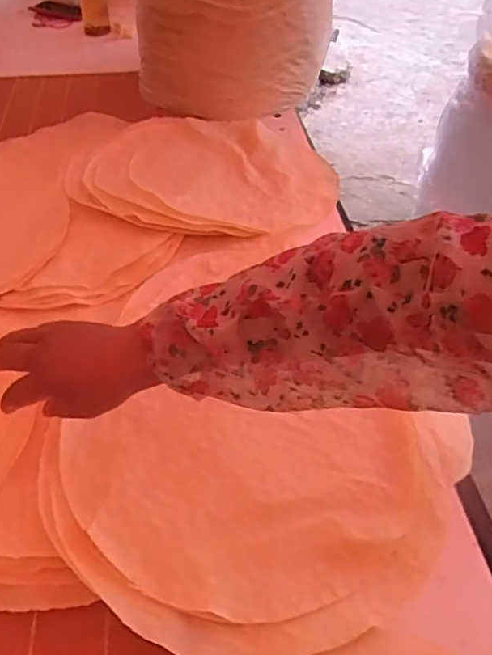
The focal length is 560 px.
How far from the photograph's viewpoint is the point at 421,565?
20.88 inches

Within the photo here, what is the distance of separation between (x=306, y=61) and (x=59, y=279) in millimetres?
717

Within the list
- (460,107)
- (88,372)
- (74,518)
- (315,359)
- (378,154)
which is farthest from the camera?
(378,154)

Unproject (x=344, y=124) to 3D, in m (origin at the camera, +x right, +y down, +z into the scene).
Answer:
(0.474, -1.000, 2.746)

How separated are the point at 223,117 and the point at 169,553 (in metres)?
0.901

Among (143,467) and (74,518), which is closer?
(74,518)

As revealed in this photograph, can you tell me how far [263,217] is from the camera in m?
0.862

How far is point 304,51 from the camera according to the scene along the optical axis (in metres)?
1.101

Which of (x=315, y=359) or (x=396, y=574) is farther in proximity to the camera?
(x=396, y=574)

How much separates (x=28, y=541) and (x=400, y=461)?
0.365 meters

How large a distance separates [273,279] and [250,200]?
548mm

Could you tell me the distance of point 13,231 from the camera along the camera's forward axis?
0.802 meters

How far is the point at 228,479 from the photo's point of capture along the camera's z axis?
556mm

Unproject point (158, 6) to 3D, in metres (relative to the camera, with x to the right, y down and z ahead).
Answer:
(-0.171, -0.625, 1.039)

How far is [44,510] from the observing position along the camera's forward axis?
1.686 ft

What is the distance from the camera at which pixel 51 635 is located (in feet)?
1.501

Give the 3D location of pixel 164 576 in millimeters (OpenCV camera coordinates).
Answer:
(-71, 211, 482)

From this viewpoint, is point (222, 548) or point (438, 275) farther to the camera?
point (222, 548)

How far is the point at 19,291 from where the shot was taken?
2.312ft

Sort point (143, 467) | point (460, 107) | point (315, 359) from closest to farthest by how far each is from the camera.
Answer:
1. point (315, 359)
2. point (143, 467)
3. point (460, 107)

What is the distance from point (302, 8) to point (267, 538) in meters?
0.959

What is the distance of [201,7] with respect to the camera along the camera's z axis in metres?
0.993

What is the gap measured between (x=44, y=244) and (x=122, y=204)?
0.430ft
